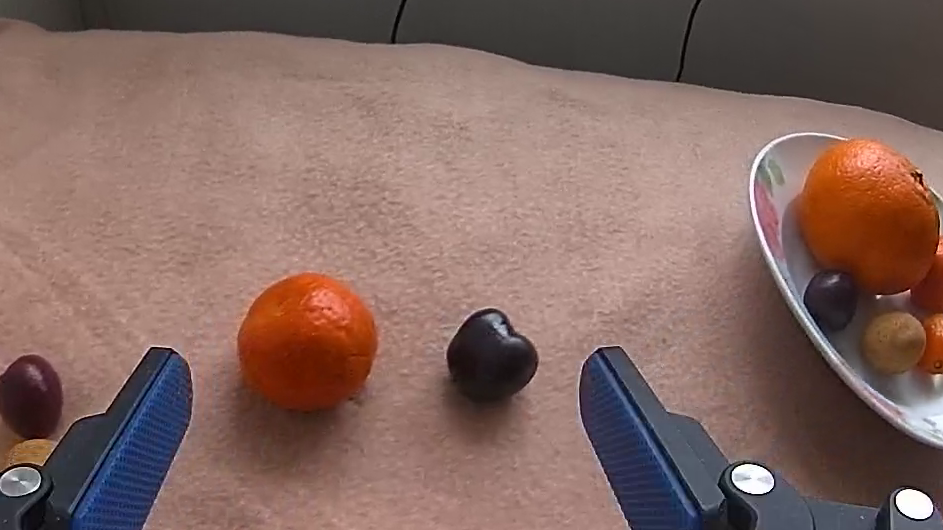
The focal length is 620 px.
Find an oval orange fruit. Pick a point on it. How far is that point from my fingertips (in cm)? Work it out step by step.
Where the fingertips would meet: at (385, 352), depth ≈ 13.1 cm
Oval orange fruit: at (306, 341), depth ≈ 15.8 cm
Forward = object depth - fingertip depth = 15.8 - 13.1 = 2.7 cm
Right of the fingertips ≈ -2.1 cm
Down from the fingertips ≈ 0.4 cm
Total distance = sqrt(forward^2 + right^2 + down^2) = sqrt(2.7^2 + (-2.1)^2 + 0.4^2) = 3.4 cm
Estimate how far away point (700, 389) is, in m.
0.186
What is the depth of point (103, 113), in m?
0.258
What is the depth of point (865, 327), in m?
0.202
